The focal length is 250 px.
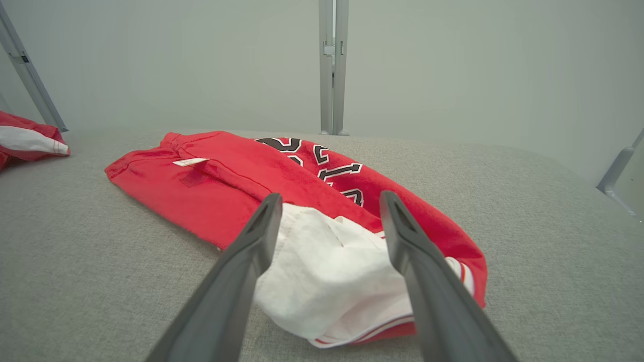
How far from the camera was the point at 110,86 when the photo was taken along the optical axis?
763 mm

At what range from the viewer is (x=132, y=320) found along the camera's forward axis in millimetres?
184

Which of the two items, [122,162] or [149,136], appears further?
[149,136]

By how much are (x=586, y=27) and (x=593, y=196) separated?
45.1 centimetres

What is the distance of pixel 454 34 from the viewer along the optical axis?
21.61 inches

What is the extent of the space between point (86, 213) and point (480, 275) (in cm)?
38.4

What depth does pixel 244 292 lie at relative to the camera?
7.1cm

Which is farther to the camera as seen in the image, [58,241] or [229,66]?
[229,66]

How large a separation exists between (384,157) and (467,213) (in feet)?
0.474

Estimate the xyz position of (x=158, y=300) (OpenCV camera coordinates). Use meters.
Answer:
(-0.129, 0.097, 0.195)

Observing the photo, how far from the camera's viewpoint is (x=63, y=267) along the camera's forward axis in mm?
219

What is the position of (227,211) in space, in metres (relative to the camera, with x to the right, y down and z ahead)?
(-0.086, 0.029, 0.229)

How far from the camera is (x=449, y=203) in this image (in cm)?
29.0

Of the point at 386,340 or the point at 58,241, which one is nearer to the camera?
the point at 386,340

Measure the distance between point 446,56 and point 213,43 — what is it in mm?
586

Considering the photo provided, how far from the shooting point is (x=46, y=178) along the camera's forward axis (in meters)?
0.336

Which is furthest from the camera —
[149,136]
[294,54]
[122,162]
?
[294,54]

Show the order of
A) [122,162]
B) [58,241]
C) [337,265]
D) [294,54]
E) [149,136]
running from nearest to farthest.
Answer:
[337,265]
[58,241]
[122,162]
[149,136]
[294,54]

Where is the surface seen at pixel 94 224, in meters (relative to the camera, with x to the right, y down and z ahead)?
(-0.243, 0.048, 0.261)

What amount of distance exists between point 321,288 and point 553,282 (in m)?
0.218

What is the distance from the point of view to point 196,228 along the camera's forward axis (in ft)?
0.723

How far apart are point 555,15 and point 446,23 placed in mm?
226

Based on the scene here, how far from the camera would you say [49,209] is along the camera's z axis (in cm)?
28.2
